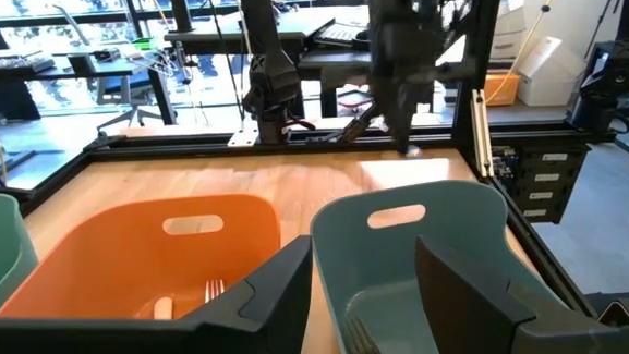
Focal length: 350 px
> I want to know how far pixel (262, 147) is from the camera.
Roughly 0.68 m
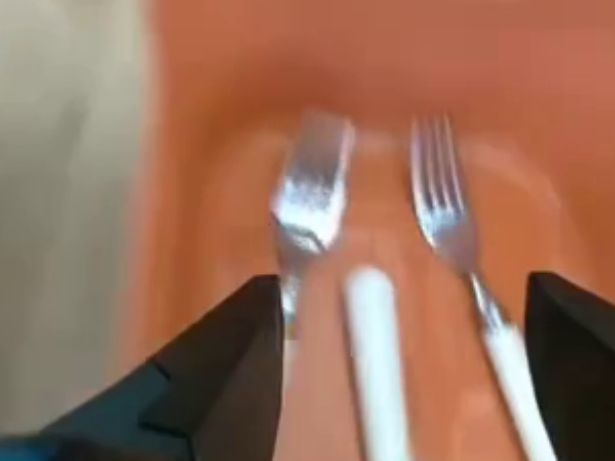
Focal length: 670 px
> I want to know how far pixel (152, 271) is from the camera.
Roughly 0.17 m
